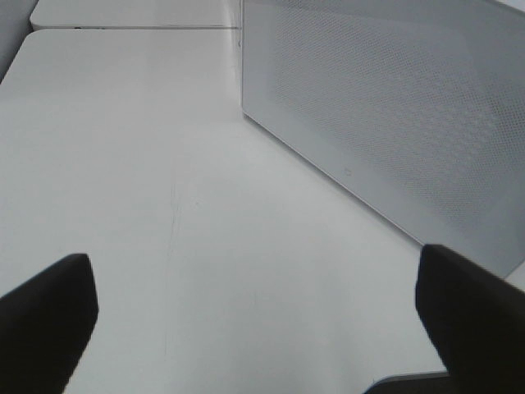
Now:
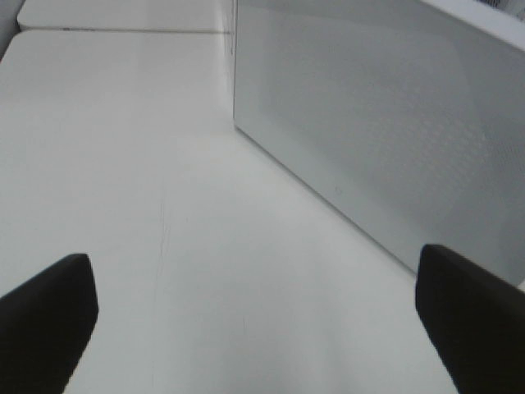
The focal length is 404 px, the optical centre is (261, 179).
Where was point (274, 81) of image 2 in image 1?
[281, 65]
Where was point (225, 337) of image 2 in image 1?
[236, 316]
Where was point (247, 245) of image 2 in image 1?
[257, 227]
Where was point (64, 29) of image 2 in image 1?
[75, 27]
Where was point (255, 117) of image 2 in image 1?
[263, 104]
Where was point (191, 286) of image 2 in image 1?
[202, 267]
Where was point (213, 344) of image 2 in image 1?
[225, 322]
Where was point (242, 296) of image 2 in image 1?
[253, 277]
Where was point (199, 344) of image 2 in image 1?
[211, 322]
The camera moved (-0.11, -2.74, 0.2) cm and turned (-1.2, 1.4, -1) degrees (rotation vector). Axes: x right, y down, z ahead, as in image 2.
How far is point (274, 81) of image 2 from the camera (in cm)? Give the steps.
Same point in image 1: (281, 65)
Lens distortion: small
Corrected for the turn = (281, 65) rotated by (1.2, -1.4, 1) degrees = (273, 56)
Parallax in y = 56 - 81 = -25 px
Pixels from centre = 56 - 179 = -123 px
Depth = (focal length * move down - pixels from centre * move ahead) / parallax = (404 * (-2.74) - (-123) * 0.2) / (-25) = (-1106.96 - (-24.6)) / (-25) = -1082.36 / (-25) = 43.3 cm
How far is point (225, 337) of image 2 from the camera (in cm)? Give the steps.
Same point in image 1: (236, 316)
Lens distortion: small
Corrected for the turn = (236, 316) rotated by (1.2, -1.4, 1) degrees = (224, 306)
Parallax in y = 306 - 337 = -31 px
Pixels from centre = 306 - 179 = 127 px
Depth = (focal length * move down - pixels from centre * move ahead) / parallax = (404 * (-2.74) - 127 * 0.2) / (-31) = (-1106.96 - 25.4) / (-31) = -1132.36 / (-31) = 36.5 cm
